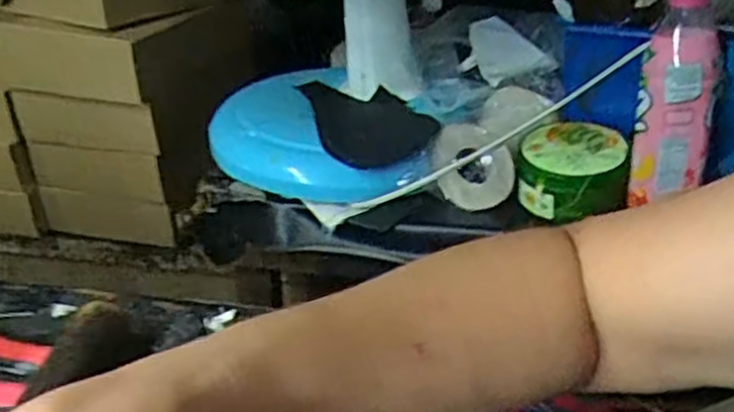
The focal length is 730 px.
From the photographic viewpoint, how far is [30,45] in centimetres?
91.2

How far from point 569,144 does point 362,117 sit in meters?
0.229

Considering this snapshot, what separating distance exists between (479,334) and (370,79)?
1.749ft

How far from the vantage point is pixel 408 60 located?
80.8 cm

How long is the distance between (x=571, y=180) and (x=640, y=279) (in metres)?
0.349

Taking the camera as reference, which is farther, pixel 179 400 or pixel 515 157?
pixel 515 157

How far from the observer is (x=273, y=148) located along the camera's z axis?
2.442 ft

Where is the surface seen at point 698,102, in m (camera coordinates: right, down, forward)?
(0.266, -0.083, 0.586)

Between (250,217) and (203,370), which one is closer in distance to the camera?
(203,370)

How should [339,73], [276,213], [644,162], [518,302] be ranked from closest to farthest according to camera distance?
[518,302]
[644,162]
[276,213]
[339,73]

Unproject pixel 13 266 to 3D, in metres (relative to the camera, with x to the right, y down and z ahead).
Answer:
(-0.543, 0.094, 1.123)

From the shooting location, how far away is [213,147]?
78.0 cm

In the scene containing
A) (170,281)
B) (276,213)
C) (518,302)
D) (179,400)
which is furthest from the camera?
(170,281)

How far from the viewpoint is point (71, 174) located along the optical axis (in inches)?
39.22

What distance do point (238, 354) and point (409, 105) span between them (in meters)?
0.563

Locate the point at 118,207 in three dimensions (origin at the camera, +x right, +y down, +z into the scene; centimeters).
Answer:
(-34.3, 0.2, 100.8)

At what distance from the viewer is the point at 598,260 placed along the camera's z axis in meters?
0.339

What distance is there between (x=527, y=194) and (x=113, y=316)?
1.333 ft

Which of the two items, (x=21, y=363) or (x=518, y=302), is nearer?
(x=518, y=302)

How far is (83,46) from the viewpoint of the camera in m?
0.888

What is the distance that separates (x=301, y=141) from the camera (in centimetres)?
75.6

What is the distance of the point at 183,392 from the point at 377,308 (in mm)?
97

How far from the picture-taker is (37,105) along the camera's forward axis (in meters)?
0.925
